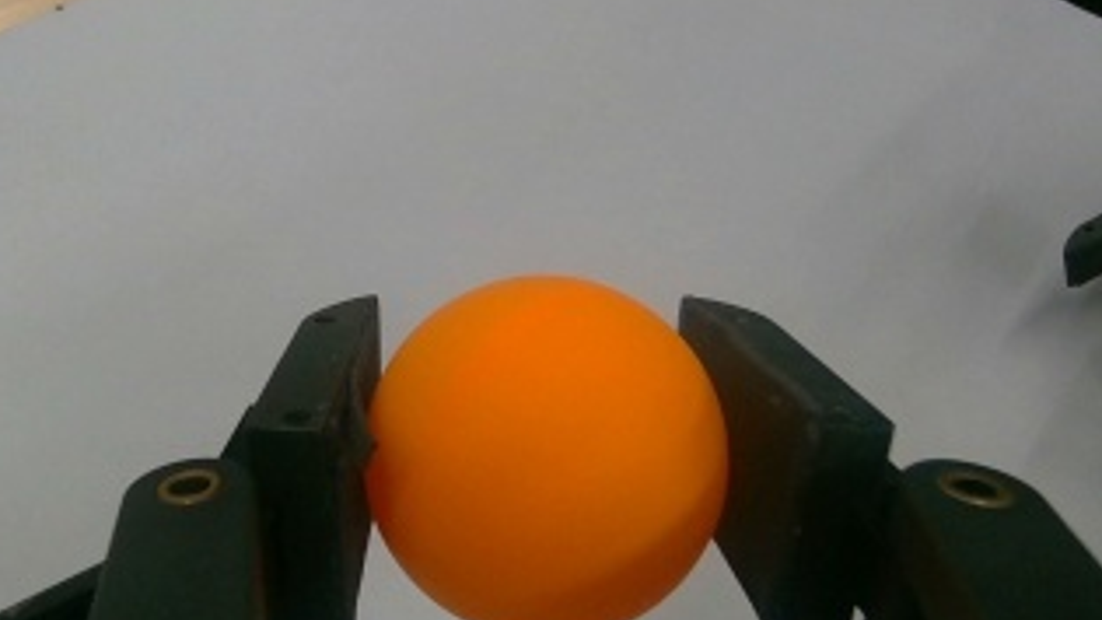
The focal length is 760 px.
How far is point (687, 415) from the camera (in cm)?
8.6
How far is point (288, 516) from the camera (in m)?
0.078
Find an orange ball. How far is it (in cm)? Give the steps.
Position in the image: (551, 453)
Opposite edges: (376, 458), (725, 458)
Size in pixels = 725 - 376 = 349 px
Physical size: about 4.0 cm
Depth = focal length * physical size / size in pixels = 760 * 4.0 / 349 = 8.7 cm
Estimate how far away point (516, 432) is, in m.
0.081
